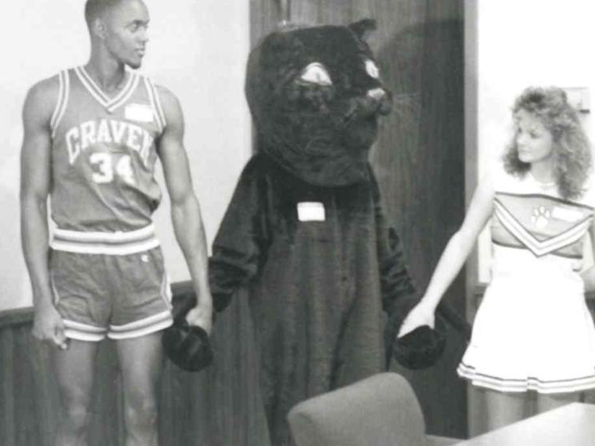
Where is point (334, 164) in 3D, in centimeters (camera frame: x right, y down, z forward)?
(10, -17, 398)

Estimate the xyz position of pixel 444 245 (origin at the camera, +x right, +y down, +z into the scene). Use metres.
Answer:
(0.62, 0.09, 5.86)

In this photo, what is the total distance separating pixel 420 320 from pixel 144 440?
891 millimetres

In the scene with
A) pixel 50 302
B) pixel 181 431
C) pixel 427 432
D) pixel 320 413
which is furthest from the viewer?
pixel 427 432

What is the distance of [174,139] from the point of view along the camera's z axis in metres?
3.80

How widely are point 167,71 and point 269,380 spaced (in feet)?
4.32

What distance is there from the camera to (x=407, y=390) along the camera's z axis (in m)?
2.71

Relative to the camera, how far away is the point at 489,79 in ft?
16.5

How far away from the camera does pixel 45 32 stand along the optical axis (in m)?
4.33

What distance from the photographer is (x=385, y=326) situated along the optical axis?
4.29 meters

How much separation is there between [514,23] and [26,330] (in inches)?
80.5

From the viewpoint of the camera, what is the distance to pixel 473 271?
512cm

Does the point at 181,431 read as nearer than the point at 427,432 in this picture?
Yes

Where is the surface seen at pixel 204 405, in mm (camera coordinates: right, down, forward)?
(-340, 668, 5076)

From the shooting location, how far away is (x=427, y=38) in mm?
5738

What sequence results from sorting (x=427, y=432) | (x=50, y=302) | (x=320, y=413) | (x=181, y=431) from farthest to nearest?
(x=427, y=432) → (x=181, y=431) → (x=50, y=302) → (x=320, y=413)

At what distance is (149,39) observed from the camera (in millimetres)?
4792

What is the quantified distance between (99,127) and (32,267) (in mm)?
409

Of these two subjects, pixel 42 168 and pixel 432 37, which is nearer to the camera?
pixel 42 168

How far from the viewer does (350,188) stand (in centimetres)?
403

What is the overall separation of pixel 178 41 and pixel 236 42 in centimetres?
34

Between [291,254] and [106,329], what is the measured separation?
601 millimetres
